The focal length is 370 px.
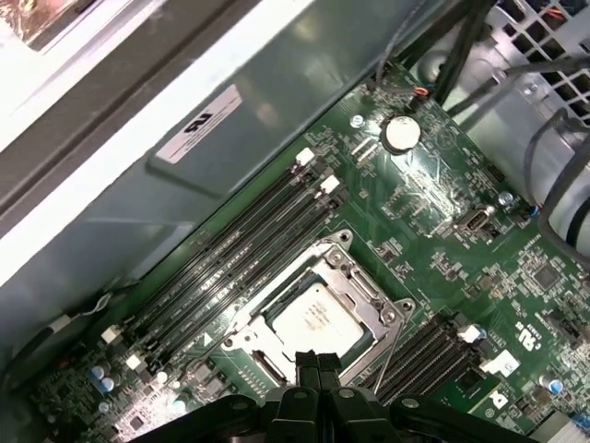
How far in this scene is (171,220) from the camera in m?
0.172

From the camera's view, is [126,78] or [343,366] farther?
[343,366]

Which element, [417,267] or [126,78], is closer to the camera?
[126,78]

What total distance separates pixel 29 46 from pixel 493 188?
30.5 cm

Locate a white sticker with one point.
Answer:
[198, 125]

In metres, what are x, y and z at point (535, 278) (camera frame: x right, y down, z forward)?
(0.146, 0.031, 0.219)

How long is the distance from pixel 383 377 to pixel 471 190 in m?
0.124

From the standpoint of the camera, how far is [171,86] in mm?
71

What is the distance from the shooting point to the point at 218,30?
71 mm

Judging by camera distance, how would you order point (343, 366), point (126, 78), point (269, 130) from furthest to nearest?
point (343, 366) > point (269, 130) > point (126, 78)

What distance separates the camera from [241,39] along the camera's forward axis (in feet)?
0.233

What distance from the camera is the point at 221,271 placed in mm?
217

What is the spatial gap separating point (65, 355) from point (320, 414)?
7.37 inches

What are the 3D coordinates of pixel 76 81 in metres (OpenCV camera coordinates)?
(-0.043, -0.028, 0.070)

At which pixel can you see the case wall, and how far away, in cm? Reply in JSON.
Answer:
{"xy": [304, 101], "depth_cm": 17.9}

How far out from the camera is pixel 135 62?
0.070 m

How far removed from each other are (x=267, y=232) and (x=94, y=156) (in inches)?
5.84

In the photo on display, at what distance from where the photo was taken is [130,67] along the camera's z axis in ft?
0.229

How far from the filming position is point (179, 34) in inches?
2.75
